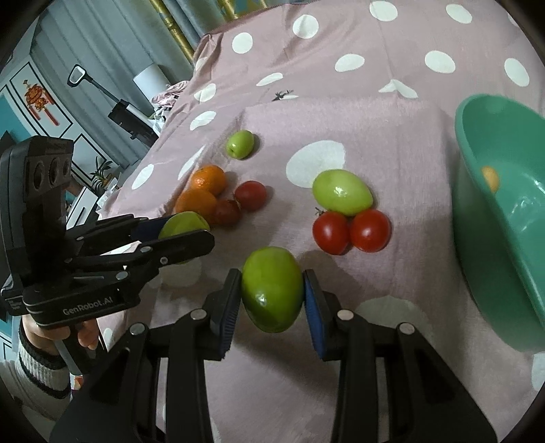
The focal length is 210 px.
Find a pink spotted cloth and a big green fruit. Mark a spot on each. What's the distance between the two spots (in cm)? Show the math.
Pink spotted cloth: pixel (360, 87), depth: about 26.7 cm
Big green fruit: pixel (271, 273), depth: about 10.2 cm
Gap across the image: about 28.3 cm
Depth gap = 26.7 - 10.2 = 16.5 cm
Total distance = sqrt(gap across the image^2 + depth gap^2) = sqrt(28.3^2 + 16.5^2) = 32.8 cm
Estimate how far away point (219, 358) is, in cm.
6.4
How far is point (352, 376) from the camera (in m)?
0.046
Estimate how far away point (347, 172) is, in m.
0.150
